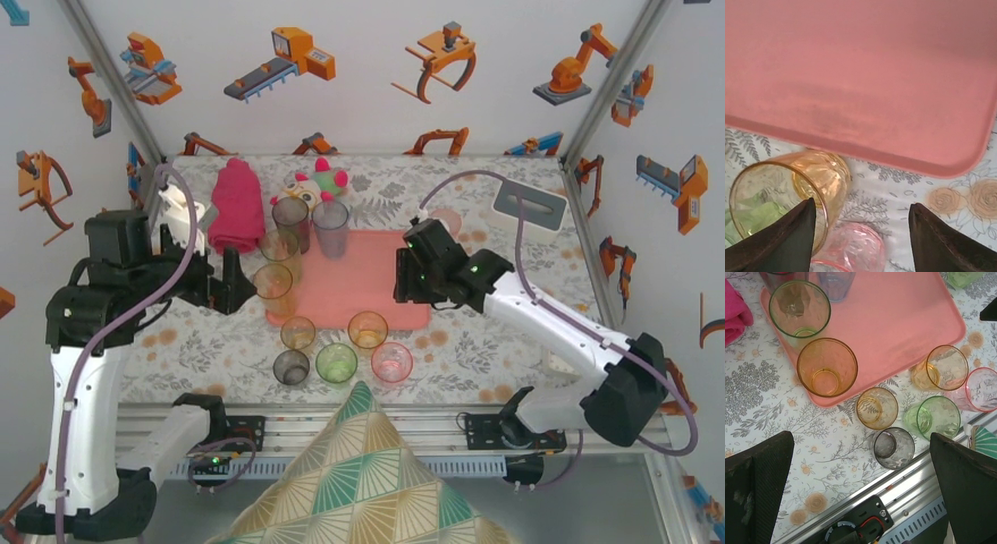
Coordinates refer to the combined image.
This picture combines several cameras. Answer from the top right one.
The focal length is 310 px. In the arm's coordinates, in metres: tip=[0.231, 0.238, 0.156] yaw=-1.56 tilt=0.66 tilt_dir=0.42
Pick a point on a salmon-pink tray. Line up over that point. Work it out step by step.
Salmon-pink tray: at (848, 61)
Spot straight below the gripper: (909, 151)
Offset right in the picture ≈ -0.056 m
Offset up in the picture ≈ 0.078 m
Picture right, in the arm's axes = (cos(yaw), sin(yaw)) = (cos(-1.56), sin(-1.56)) = (0.011, -1.000)
Picture up, in the arm's axes = (-sin(yaw), cos(yaw)) = (1.000, 0.011)
Move = offset right × picture right + offset up × picture up = -0.056 × (0.011, -1.000) + 0.078 × (1.000, 0.011) = (0.077, 0.057) m
Target = tip + move = (0.231, 0.238) + (0.077, 0.057) = (0.308, 0.295) m
Length of the move = √(0.077² + 0.057²) = 0.096 m
Lined up to begin with (within 0.02 m)? 0.096 ≥ 0.02, so no
